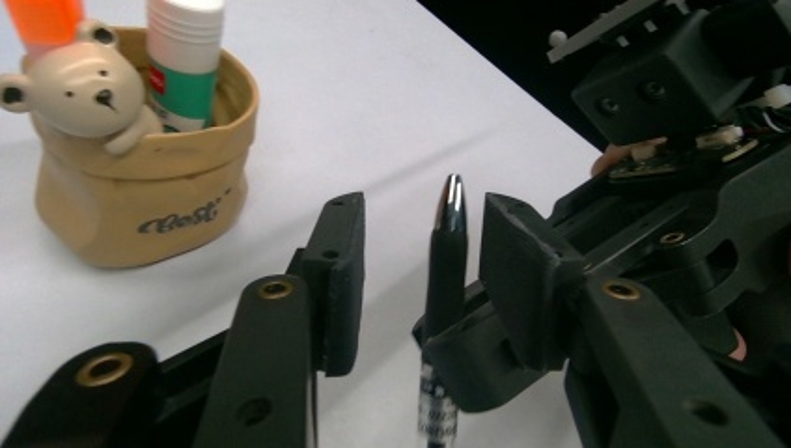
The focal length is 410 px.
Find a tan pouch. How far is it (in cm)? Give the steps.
Pixel: (138, 206)
Opposite edges: (37, 208), (253, 136)
Size in pixels = √((253 - 37)² + (208 - 136)²) = 228 px
Actual size ≈ 9.1 cm
Depth = focal length × actual size / size in pixels = 410 × 9.1 / 228 = 16.4 cm
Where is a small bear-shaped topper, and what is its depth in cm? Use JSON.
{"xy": [81, 88], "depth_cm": 11.0}
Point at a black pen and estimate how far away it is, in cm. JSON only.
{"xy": [437, 411], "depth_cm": 11.8}
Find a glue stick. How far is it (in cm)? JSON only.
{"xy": [185, 21], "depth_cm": 14.2}
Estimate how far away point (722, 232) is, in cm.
10.3
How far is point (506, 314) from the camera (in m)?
0.088
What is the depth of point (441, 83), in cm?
40.2
